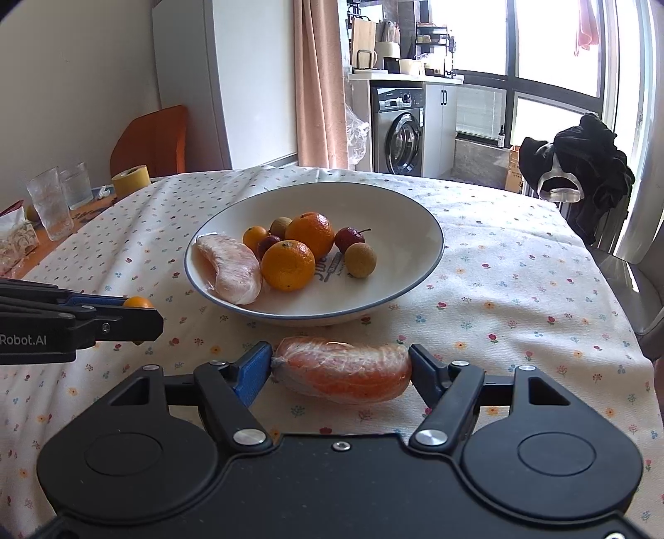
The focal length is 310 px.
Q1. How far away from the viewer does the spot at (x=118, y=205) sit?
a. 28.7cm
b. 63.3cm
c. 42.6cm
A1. c.

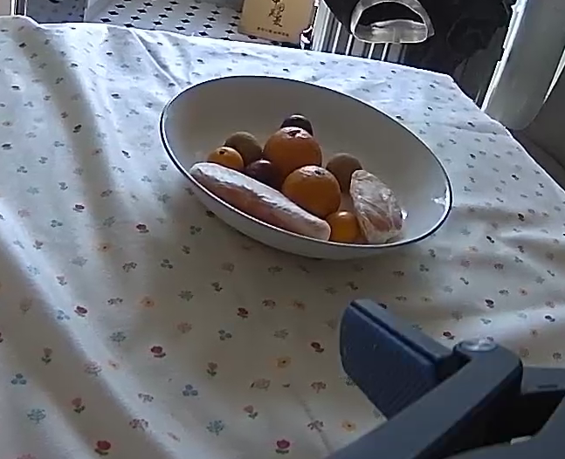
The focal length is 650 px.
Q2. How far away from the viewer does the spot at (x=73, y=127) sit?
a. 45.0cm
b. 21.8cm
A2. a.

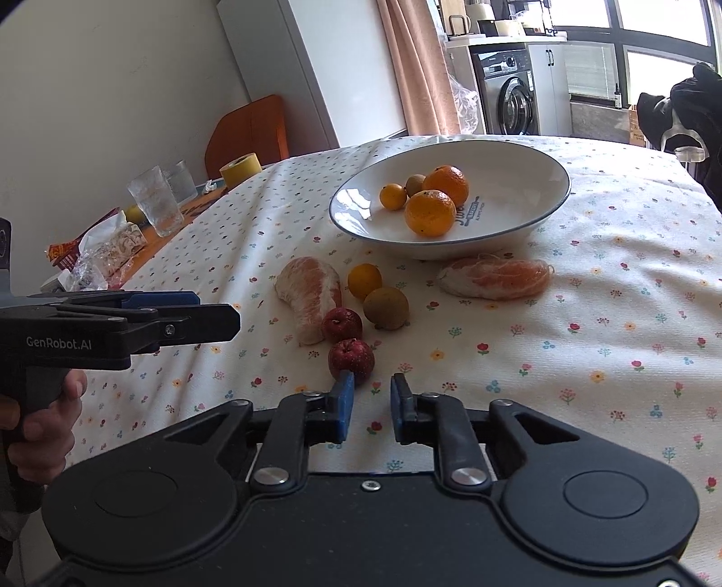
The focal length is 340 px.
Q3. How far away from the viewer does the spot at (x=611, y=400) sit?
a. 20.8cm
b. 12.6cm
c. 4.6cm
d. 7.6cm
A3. b.

